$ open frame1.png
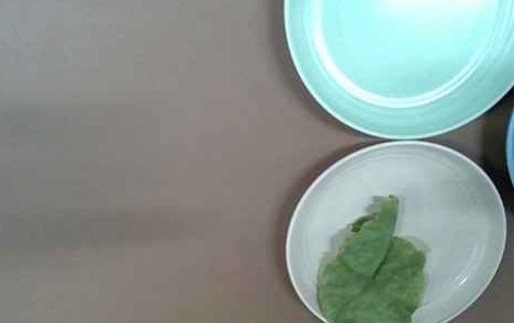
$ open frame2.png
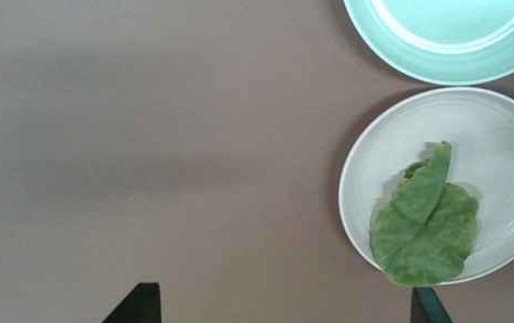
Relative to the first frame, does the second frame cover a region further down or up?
down
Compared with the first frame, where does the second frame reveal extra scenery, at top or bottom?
bottom
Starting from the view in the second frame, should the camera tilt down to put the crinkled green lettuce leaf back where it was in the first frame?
no
